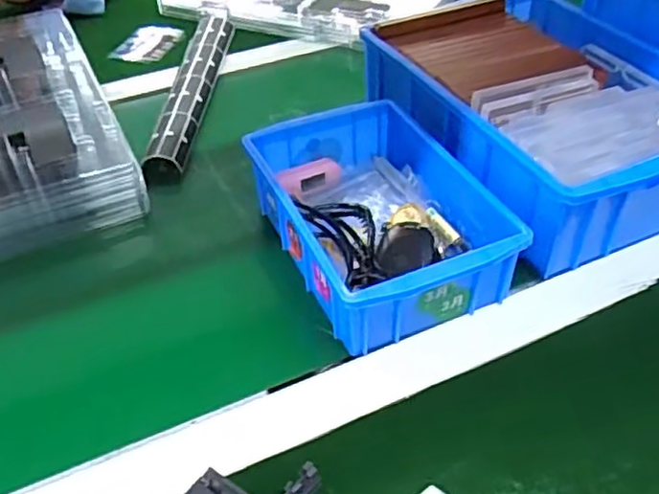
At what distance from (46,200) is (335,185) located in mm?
236

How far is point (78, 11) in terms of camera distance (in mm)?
841

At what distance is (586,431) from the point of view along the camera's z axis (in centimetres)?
37.9

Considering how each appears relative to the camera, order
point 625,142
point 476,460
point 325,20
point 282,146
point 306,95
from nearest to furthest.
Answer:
point 476,460, point 625,142, point 282,146, point 306,95, point 325,20

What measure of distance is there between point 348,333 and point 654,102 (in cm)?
30.1

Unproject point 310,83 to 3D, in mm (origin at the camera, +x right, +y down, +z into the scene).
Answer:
(-20, -176, 712)

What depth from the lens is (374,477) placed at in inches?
14.26

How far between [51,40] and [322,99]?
28.9 centimetres

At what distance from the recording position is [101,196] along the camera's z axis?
54.8 cm

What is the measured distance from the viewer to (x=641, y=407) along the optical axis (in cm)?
38.9

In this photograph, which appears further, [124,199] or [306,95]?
[306,95]

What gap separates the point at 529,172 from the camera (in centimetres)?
43.9

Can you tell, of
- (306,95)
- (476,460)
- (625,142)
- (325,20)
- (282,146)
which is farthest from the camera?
(325,20)

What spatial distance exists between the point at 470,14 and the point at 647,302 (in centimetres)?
32.0

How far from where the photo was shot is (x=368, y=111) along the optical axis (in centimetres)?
54.5

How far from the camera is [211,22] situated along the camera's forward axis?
77.0 cm

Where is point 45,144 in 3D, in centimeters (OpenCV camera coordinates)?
(-23.8, -8.6, 55.5)

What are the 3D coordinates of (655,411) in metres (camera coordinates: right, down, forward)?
(0.191, 0.096, 0.387)

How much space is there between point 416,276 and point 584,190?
123 millimetres

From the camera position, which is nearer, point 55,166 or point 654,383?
point 654,383

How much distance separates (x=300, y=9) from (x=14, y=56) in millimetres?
333

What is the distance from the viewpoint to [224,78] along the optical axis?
739 millimetres

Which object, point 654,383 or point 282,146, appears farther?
point 282,146
